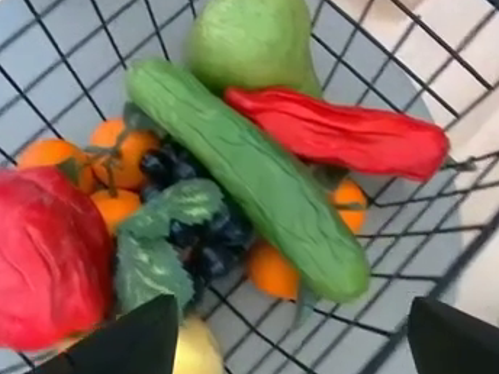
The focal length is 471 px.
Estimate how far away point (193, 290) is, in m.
0.212
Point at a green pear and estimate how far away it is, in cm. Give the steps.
Pixel: (247, 32)
Opposite edges: (189, 37), (309, 37)
Apparent span = 309 - 189 = 120 px
Physical span ≈ 6.7 cm
Distance from the camera = focal length × physical span / apparent span = 471 × 6.7 / 120 = 26.3 cm
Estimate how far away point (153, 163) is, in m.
0.260
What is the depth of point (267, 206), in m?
0.231
